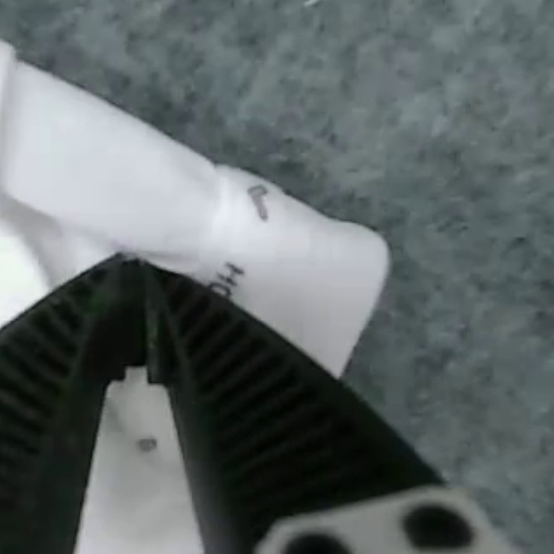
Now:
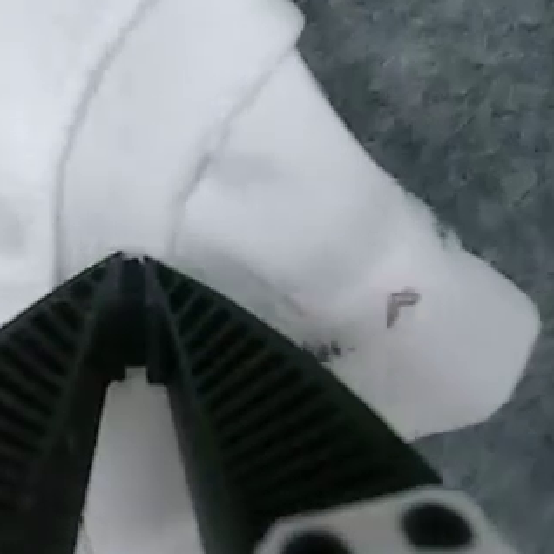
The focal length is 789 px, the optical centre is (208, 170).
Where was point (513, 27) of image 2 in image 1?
out of view
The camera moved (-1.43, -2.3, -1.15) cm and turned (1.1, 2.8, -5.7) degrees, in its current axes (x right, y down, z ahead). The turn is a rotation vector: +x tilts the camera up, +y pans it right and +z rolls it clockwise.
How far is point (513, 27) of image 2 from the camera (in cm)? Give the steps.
In image 1: out of view, so can't triangulate
Depth by eye ≈ 12.6 cm
